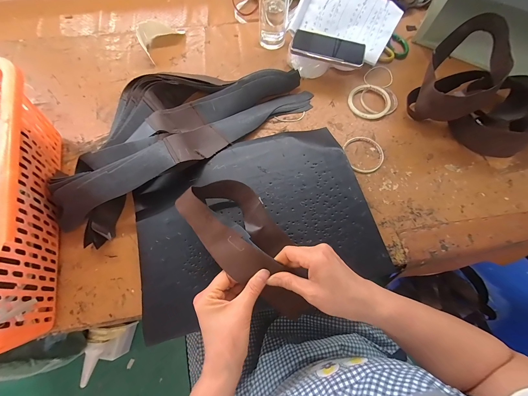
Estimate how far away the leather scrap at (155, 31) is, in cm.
57.7
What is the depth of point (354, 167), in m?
0.484
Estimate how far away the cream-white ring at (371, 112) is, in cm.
53.7
